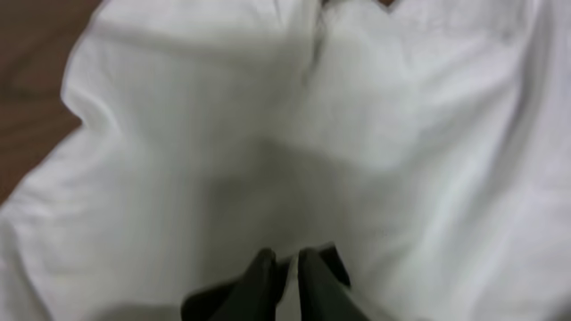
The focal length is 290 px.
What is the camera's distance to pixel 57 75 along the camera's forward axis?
0.209m

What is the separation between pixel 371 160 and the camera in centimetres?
15.8

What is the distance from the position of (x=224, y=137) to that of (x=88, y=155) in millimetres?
88

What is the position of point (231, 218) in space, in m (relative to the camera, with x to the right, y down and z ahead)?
(-0.030, 0.031, 0.157)

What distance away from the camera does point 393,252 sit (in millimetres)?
142

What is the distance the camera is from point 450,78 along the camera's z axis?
6.57 inches

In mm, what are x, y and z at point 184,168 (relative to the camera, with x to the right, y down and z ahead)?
(-61, 4, 171)

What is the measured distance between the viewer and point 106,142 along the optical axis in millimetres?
182

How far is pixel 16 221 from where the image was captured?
16.9cm

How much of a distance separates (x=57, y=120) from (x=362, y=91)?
203 mm

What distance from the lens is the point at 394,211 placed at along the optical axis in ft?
0.484

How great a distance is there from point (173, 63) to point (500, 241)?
21.7cm

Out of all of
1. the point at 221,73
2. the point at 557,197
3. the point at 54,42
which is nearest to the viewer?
the point at 557,197

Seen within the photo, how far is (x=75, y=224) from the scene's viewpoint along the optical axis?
0.545 feet

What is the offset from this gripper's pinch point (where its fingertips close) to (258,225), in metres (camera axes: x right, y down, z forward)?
(-0.015, 0.000, 0.059)

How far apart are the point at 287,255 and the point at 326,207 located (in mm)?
32

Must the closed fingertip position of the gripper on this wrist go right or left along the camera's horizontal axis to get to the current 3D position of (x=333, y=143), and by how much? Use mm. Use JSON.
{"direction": "right", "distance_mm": 27}

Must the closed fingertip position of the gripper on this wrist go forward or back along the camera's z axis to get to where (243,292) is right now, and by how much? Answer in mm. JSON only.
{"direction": "back", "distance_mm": 31}

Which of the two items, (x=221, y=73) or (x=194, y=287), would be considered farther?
(x=221, y=73)

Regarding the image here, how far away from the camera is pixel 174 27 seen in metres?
0.207

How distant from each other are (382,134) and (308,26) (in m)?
0.090

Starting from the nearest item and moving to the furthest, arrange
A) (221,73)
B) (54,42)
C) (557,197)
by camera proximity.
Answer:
1. (557,197)
2. (221,73)
3. (54,42)

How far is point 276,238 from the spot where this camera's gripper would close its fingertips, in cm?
5.6

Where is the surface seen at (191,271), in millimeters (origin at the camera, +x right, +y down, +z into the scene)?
(-50, 58, 151)

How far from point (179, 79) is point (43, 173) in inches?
4.03

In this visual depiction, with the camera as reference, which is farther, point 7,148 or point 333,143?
point 7,148
